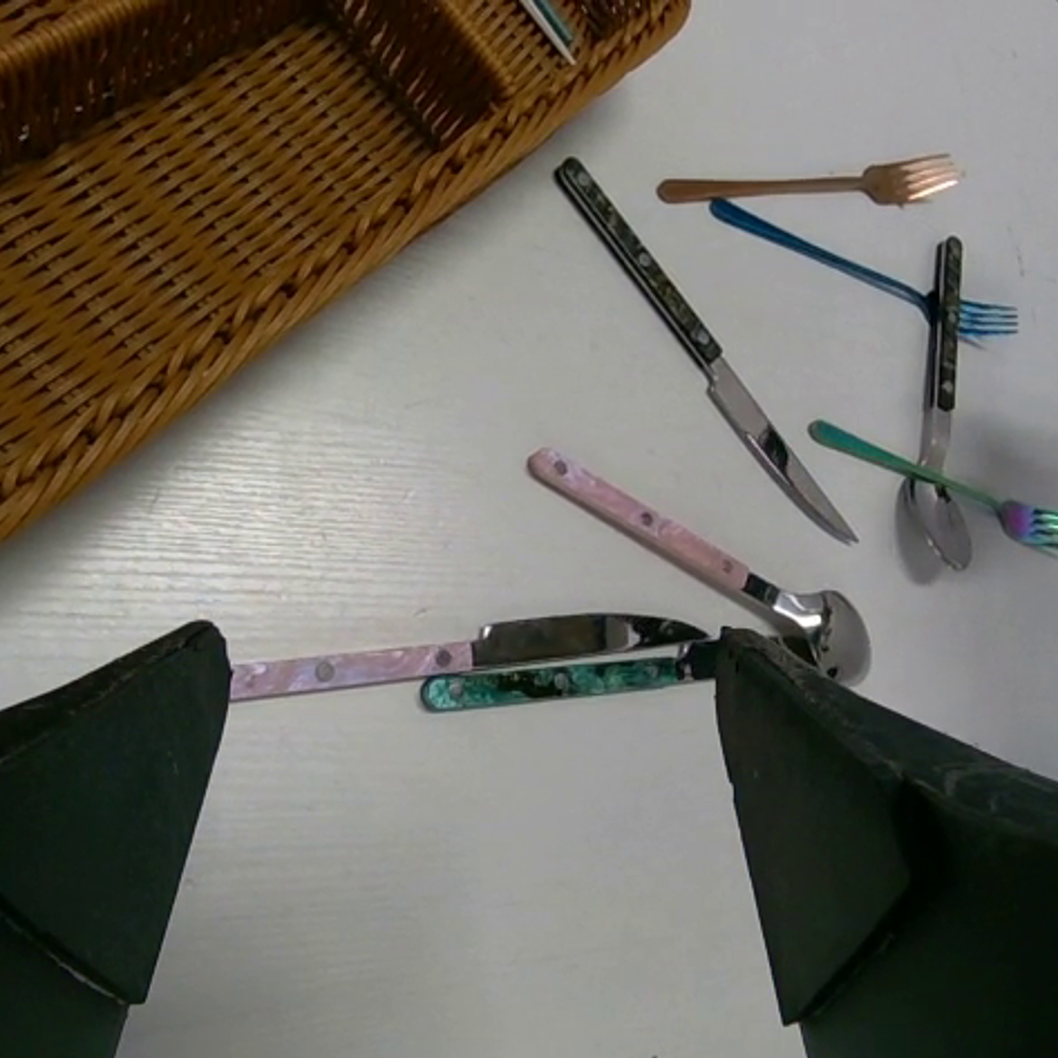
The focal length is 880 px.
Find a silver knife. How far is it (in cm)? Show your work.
Location: (728, 392)
Edge pixels: (565, 161), (832, 536)
Size in the image = √((832 − 565)² + (536 − 161)²) = 460 px
Real size ≈ 22.4 cm
Depth = focal length × real size / size in the image = 880 × 22.4 / 460 = 42.9 cm
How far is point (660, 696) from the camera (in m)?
0.382
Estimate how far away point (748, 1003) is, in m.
0.377
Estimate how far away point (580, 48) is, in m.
0.401
